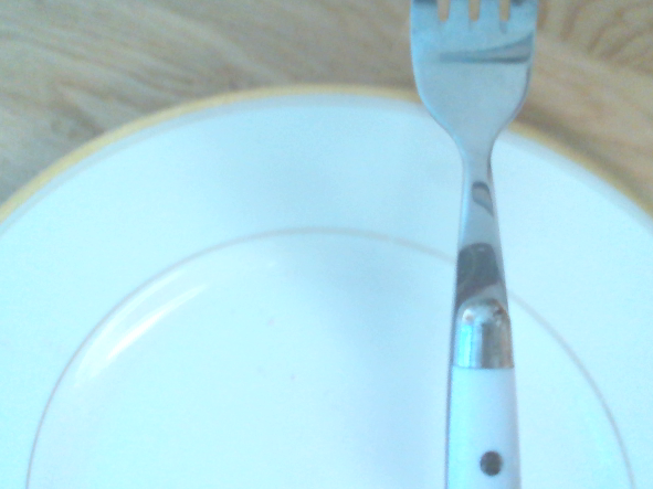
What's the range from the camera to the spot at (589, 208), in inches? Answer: 7.1 inches
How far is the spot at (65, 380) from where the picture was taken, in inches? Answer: 7.9 inches
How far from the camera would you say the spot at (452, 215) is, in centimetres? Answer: 18.8 centimetres
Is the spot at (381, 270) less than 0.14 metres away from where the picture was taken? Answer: No
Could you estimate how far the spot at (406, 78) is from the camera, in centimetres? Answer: 19.8 centimetres
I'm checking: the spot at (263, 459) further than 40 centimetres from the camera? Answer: No
